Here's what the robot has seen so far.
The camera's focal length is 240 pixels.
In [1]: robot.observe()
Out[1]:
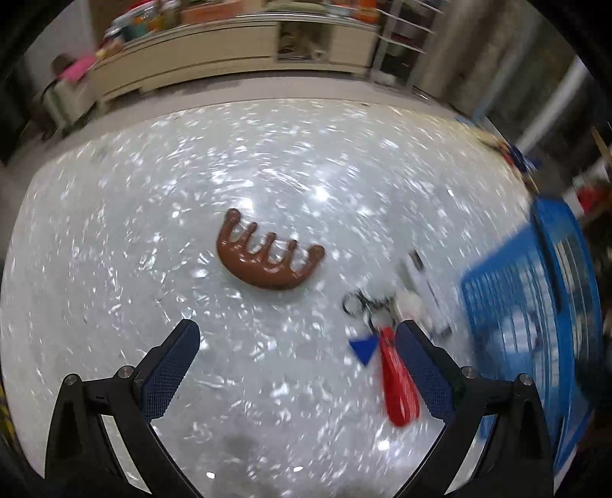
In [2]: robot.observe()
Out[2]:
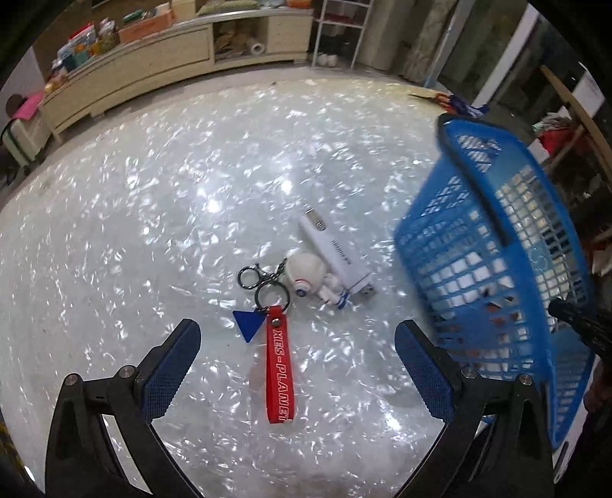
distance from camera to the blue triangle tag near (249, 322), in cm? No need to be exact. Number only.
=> 19
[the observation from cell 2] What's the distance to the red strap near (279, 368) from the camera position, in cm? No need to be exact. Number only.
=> 16
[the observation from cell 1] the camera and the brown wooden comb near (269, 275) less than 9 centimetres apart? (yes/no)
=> No.
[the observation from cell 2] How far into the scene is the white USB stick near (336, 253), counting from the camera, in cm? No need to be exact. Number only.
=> 21
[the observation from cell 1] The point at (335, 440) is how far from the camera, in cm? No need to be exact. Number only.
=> 17
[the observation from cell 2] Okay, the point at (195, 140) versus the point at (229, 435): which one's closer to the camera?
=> point at (229, 435)
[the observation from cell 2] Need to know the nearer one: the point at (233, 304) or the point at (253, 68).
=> point at (233, 304)
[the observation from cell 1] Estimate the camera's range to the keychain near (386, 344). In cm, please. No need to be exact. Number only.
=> 19
